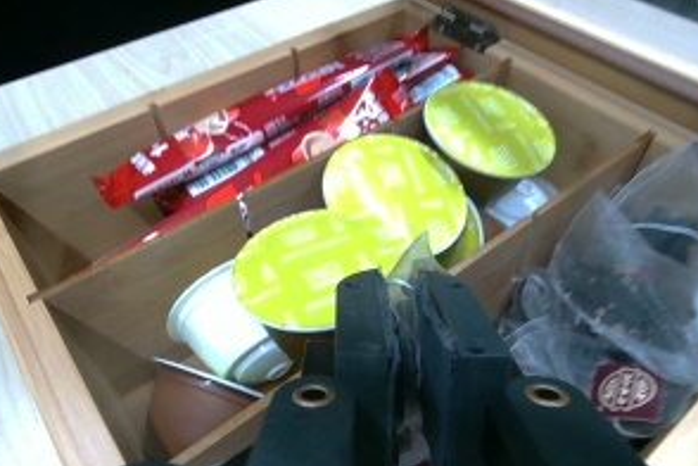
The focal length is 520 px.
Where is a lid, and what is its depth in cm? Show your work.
Position in the image: (487, 129)
Opposite edges: (430, 99), (549, 159)
Size in pixels = √((549 - 430)² + (159 - 99)²) = 133 px
True size ≈ 5.1 cm
Distance = focal length × true size / size in pixels = 520 × 5.1 / 133 = 19.9 cm
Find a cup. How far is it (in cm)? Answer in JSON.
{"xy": [212, 324], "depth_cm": 16.9}
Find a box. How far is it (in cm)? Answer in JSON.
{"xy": [81, 310], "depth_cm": 16.2}
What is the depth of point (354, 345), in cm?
7.5
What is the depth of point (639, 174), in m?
0.180
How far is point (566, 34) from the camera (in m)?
0.205
